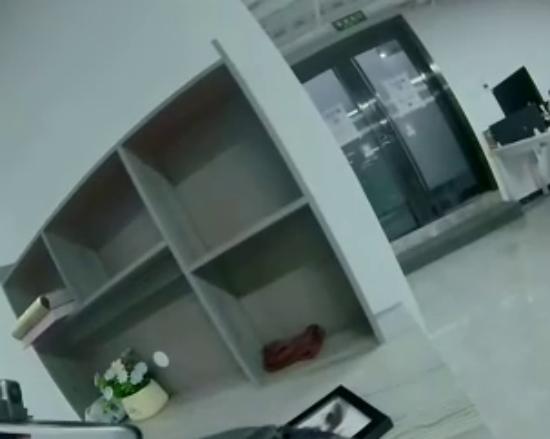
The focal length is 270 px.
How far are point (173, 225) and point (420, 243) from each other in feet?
9.918

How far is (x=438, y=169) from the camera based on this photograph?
311.6 cm

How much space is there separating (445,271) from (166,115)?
8.708ft

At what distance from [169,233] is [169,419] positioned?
43.8 centimetres

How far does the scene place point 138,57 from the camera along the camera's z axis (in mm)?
639

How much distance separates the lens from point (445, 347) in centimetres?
131.9

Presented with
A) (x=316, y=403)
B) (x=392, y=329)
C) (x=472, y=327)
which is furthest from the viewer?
(x=472, y=327)

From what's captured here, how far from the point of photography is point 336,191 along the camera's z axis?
559mm

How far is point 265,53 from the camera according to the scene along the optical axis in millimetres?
586

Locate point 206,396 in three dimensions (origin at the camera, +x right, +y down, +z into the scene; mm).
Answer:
(-169, 412, 543)

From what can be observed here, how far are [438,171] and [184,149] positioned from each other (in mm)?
3354

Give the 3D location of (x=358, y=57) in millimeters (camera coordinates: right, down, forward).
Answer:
(1008, -2059, 3253)

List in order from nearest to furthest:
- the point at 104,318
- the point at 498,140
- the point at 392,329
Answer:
1. the point at 392,329
2. the point at 104,318
3. the point at 498,140

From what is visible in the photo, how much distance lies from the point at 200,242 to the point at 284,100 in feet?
1.139

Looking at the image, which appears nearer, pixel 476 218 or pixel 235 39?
pixel 235 39

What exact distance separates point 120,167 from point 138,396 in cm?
56.9

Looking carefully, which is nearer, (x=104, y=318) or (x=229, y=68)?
(x=229, y=68)

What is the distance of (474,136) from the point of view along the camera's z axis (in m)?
2.897

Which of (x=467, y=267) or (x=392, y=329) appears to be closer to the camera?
(x=392, y=329)

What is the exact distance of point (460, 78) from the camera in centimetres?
283.5

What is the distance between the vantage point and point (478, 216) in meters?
2.753

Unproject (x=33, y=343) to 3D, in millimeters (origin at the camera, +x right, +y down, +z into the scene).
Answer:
(-718, 320, 586)

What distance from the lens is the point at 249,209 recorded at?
586 mm
